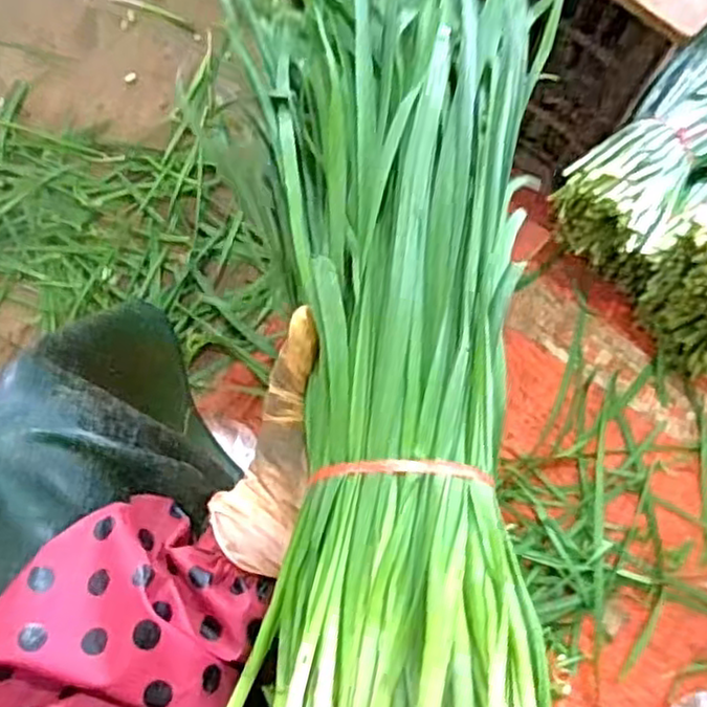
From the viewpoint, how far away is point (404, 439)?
11.91 inches

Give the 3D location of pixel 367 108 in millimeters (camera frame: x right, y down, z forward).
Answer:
(4, -109, 345)

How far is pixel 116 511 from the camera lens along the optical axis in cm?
32.6

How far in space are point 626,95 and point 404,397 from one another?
1.792 ft

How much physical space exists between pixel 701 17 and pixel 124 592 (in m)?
0.63

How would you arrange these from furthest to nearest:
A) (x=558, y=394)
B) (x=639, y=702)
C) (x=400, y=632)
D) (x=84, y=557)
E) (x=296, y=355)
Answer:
(x=558, y=394) → (x=639, y=702) → (x=296, y=355) → (x=84, y=557) → (x=400, y=632)

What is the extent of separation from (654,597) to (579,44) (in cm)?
56.1

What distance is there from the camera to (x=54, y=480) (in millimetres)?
326

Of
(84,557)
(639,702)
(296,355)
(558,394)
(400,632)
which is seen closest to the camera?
(400,632)

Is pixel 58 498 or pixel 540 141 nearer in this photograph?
pixel 58 498

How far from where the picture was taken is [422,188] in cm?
33.4

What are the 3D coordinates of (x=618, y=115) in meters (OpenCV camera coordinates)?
(0.249, -0.222, 0.754)

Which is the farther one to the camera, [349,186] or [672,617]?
[672,617]

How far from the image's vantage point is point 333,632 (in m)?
0.28

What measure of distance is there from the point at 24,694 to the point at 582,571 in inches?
23.37

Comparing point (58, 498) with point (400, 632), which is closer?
point (400, 632)

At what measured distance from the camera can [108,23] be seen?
956 mm

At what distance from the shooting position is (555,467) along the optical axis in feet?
2.63

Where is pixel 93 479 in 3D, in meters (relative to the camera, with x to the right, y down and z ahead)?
(-0.128, 0.062, 0.338)

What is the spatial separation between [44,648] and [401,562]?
6.09 inches

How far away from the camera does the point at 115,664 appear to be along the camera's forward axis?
11.00 inches

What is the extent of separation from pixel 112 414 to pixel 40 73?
2.334 ft

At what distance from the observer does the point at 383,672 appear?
0.868 ft
